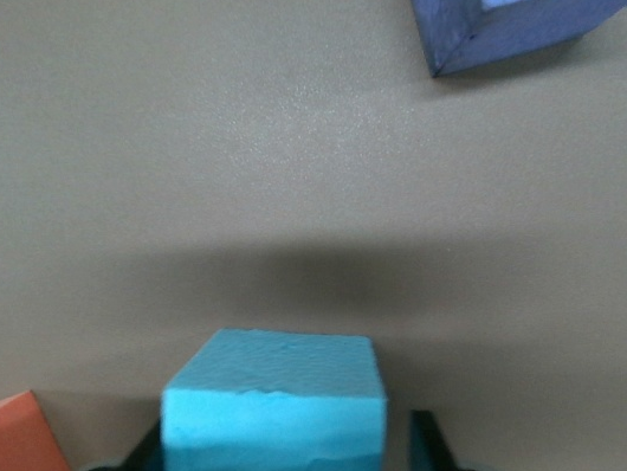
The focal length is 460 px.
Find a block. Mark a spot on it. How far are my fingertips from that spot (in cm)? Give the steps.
Where the fingertips would meet: pixel (300, 427), depth ~ 16.4 cm
Block: pixel (273, 417), depth ~ 12.1 cm
Ahead = object depth - fingertip depth = 12.1 - 16.4 = -4.3 cm
Right of the fingertips ~ -0.4 cm
Down from the fingertips ~ -1.9 cm
Total distance = sqrt(ahead**2 + right**2 + down**2) = sqrt((-4.3)**2 + (-0.4)**2 + (-1.9)**2) = 4.7 cm
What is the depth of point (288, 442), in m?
0.12
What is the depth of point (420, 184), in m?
0.17
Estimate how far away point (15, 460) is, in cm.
16.4
